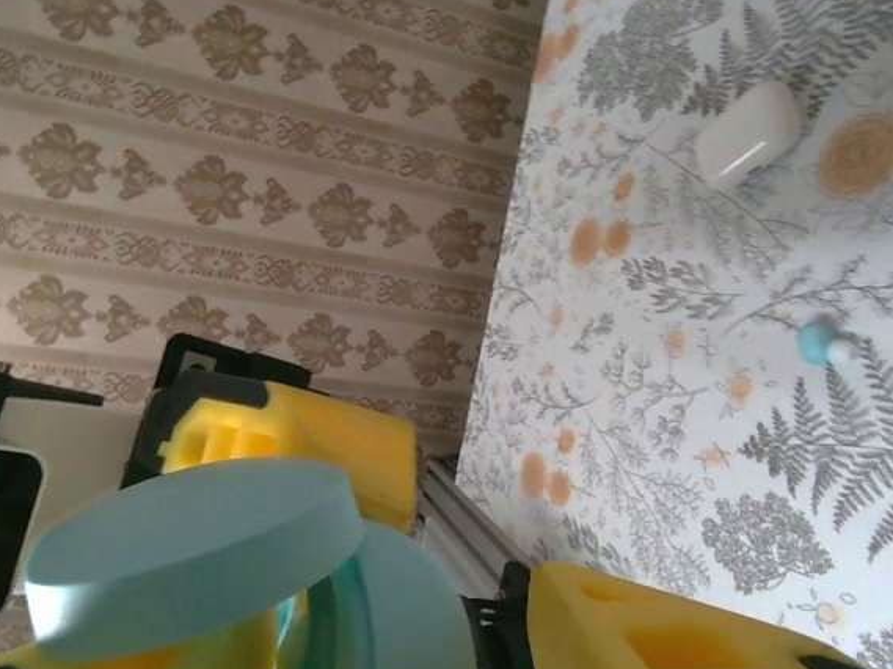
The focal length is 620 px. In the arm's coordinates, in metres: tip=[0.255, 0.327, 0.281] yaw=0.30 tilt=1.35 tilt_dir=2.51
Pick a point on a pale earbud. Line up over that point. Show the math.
Pale earbud: at (750, 135)
Where the gripper would land: (404, 592)
Error right in the picture ≈ -0.070 m (measured in the arm's xy plane; from this camera angle, the point appears right of the landing spot)
Error up in the picture ≈ 0.249 m
Picture right, in the arm's axes = (cos(yaw), sin(yaw)) = (cos(0.30), sin(0.30)) = (0.955, 0.296)
Picture up, in the arm's axes = (-sin(yaw), cos(yaw)) = (-0.296, 0.955)
Move = error right * picture right + error up * picture up = -0.070 * (0.955, 0.296) + 0.249 * (-0.296, 0.955) = (-0.141, 0.217) m
Target = tip + move = (0.255, 0.327) + (-0.141, 0.217) = (0.114, 0.544) m
Length of the move = sqrt((-0.141)^2 + 0.217^2) = 0.259 m
Lined up already (within 0.02 m)? 0.259 >= 0.02, so no
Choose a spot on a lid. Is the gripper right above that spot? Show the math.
Lid: at (196, 556)
Where the gripper would land: (404, 592)
Error right in the picture ≈ 0.026 m (measured in the arm's xy plane; from this camera angle, the point appears left of the landing spot)
Error up in the picture ≈ 0.000 m
Picture right, in the arm's axes = (cos(yaw), sin(yaw)) = (cos(0.30), sin(0.30)) = (0.955, 0.296)
Picture up, in the arm's axes = (-sin(yaw), cos(yaw)) = (-0.296, 0.955)
Move = error right * picture right + error up * picture up = 0.026 * (0.955, 0.296) + 0.000 * (-0.296, 0.955) = (0.025, 0.008) m
Target = tip + move = (0.255, 0.327) + (0.025, 0.008) = (0.280, 0.335) m
Length of the move = sqrt(0.025^2 + 0.008^2) = 0.026 m
Lined up (within 0.02 m)? 0.026 >= 0.02, so no
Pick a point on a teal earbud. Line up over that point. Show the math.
Teal earbud: at (820, 341)
Where the gripper would land: (404, 592)
Error right in the picture ≈ -0.082 m (measured in the arm's xy plane; from this camera angle, the point appears right of the landing spot)
Error up in the picture ≈ 0.128 m
Picture right, in the arm's axes = (cos(yaw), sin(yaw)) = (cos(0.30), sin(0.30)) = (0.955, 0.296)
Picture up, in the arm's axes = (-sin(yaw), cos(yaw)) = (-0.296, 0.955)
Move = error right * picture right + error up * picture up = -0.082 * (0.955, 0.296) + 0.128 * (-0.296, 0.955) = (-0.116, 0.098) m
Target = tip + move = (0.255, 0.327) + (-0.116, 0.098) = (0.139, 0.425) m
Length of the move = sqrt((-0.116)^2 + 0.098^2) = 0.152 m
Lined up already (within 0.02 m)? 0.152 >= 0.02, so no
